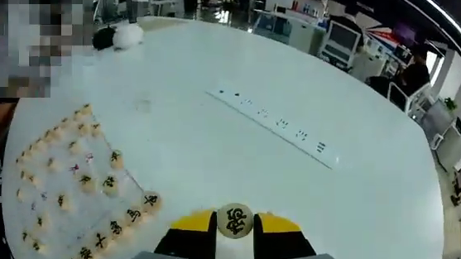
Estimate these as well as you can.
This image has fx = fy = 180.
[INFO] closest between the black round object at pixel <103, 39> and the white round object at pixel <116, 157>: white round object
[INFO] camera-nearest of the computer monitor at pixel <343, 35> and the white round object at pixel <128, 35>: white round object
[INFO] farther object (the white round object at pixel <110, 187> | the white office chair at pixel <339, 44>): white office chair
